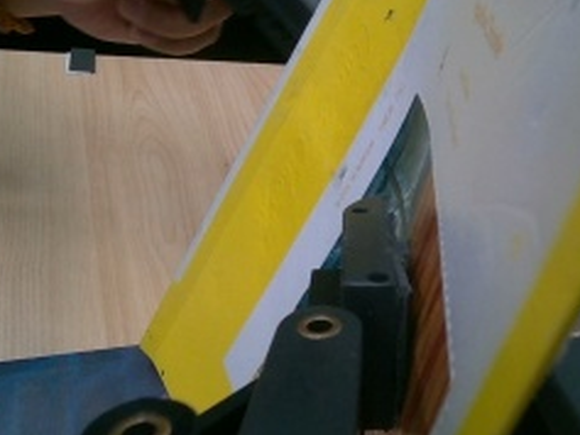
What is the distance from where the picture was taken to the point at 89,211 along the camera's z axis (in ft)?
1.194

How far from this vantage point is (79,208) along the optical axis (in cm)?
36.4

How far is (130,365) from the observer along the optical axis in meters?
0.229

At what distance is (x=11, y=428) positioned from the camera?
0.663 feet

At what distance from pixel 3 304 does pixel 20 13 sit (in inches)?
5.85

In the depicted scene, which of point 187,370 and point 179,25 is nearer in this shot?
point 187,370

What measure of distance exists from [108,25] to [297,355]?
0.244m

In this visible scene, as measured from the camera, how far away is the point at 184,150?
43.6cm

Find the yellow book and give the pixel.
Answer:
(534, 94)

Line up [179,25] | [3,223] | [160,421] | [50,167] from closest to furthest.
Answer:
[160,421] < [179,25] < [3,223] < [50,167]

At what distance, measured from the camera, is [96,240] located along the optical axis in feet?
1.130

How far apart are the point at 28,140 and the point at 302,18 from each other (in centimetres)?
29.8

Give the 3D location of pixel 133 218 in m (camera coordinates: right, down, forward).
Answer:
(-0.100, 0.000, 0.365)

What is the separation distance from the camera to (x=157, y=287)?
323 mm

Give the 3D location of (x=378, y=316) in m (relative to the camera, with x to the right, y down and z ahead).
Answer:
(0.012, 0.013, 0.070)

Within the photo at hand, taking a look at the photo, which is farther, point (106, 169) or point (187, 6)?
point (106, 169)

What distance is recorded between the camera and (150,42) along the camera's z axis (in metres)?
0.267

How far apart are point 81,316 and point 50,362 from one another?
7.7 cm
